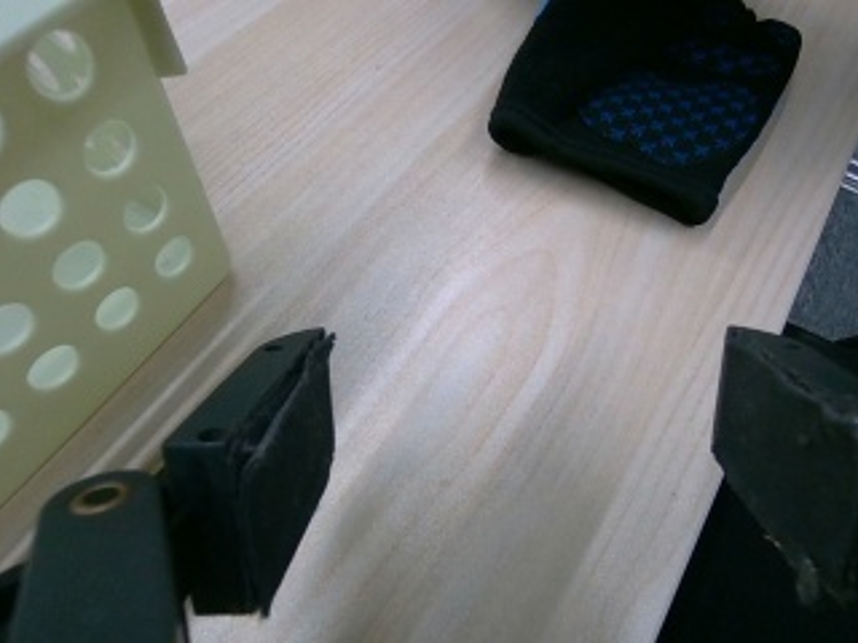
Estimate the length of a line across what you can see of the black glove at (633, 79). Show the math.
Actual size ≈ 7.4 cm
Endpoints: (530, 37), (758, 131)
Size in pixels = √((758 - 530)² + (131 - 37)²) = 247 px
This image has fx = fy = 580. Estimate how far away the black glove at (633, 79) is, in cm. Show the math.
Distance from the camera = focal length · actual size / size in pixels = 580 · 7.4 / 247 = 17.4 cm
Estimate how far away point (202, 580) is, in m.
0.065
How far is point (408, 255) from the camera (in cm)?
15.3
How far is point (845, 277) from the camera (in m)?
1.039
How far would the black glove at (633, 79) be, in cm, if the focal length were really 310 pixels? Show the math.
Distance from the camera = focal length · actual size / size in pixels = 310 · 7.4 / 247 = 9.3 cm
